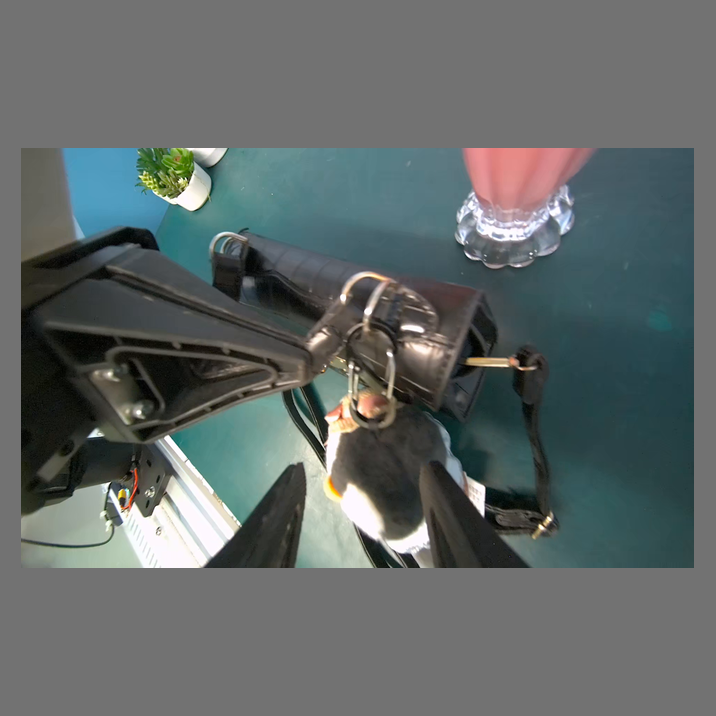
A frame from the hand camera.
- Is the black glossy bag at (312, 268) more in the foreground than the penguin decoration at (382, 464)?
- no
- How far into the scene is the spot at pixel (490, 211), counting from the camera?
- approx. 19.1 centimeters
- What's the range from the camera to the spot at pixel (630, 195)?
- approx. 19.0 centimeters
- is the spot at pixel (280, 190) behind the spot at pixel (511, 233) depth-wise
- yes
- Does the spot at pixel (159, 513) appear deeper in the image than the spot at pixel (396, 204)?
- yes
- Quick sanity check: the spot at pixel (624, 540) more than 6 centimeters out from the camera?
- yes
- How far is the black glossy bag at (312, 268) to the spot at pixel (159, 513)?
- approx. 40.9 centimeters
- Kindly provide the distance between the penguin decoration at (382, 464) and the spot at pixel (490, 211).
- approx. 19.9 centimeters
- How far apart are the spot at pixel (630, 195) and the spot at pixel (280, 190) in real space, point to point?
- approx. 40.6 centimeters
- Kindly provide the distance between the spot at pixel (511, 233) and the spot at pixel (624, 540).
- approx. 21.9 centimeters
